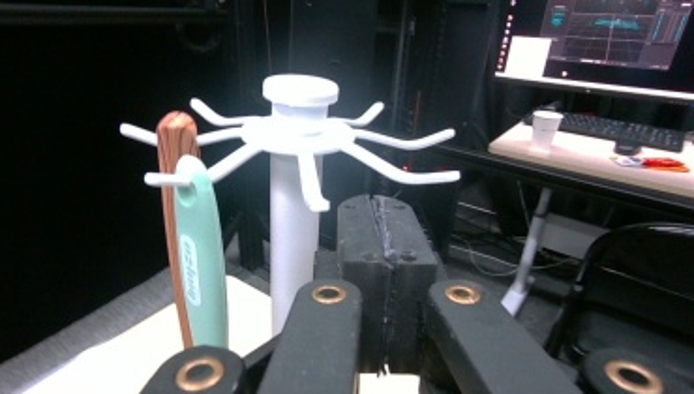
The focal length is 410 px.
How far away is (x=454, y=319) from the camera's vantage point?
0.06 metres

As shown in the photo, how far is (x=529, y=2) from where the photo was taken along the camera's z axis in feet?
4.37

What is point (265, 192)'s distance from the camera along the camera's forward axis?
163.0 centimetres

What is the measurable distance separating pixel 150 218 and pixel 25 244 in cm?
41.5

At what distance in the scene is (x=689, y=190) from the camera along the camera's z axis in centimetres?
92.1

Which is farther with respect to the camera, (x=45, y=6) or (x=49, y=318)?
(x=49, y=318)

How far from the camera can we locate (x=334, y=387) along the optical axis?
0.159ft

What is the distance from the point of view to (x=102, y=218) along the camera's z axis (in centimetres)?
134.2

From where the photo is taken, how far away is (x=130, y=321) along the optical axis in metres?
1.42

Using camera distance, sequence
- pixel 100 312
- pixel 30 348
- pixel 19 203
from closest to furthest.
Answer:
pixel 19 203 → pixel 30 348 → pixel 100 312

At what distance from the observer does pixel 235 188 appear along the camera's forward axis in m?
1.69

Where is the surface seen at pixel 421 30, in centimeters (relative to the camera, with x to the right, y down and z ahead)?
(31.4, -70.8, 175.8)

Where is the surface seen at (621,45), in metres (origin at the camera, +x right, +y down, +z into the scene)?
(0.827, -0.455, 1.252)

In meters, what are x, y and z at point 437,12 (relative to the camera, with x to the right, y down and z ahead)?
(0.356, -0.725, 1.619)

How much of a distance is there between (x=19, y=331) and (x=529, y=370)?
1.59m

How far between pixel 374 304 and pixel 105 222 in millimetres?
1518

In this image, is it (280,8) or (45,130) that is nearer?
(45,130)

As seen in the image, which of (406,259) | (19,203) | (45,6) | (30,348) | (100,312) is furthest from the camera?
(100,312)

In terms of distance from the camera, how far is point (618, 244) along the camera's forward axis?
83.7 cm

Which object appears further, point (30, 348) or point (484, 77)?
point (484, 77)

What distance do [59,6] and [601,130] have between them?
4.896 feet

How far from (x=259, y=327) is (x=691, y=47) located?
54.12 inches

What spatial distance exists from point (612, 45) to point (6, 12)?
159.4 centimetres
